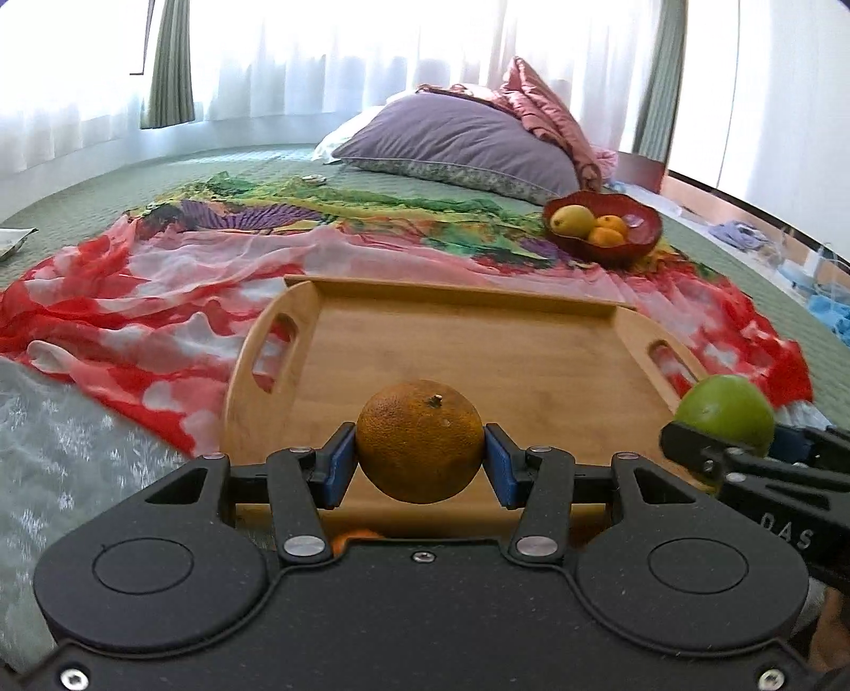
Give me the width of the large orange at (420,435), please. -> 0.044 m
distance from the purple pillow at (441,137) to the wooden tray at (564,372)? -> 0.840 m
